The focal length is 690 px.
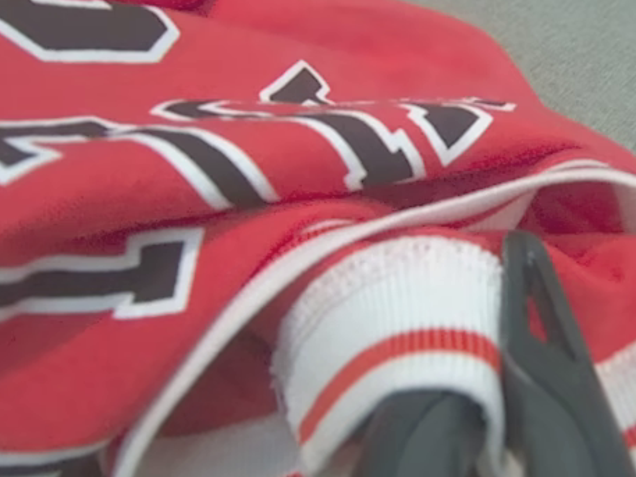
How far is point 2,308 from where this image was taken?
0.103 meters

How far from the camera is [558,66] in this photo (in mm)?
228

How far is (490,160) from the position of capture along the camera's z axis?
0.116m

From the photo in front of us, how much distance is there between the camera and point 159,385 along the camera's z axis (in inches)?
4.30

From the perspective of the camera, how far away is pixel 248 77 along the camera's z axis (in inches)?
5.87

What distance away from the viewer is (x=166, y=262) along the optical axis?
10.8 centimetres

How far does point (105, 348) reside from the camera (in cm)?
10.8

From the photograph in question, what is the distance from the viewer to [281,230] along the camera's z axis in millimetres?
107
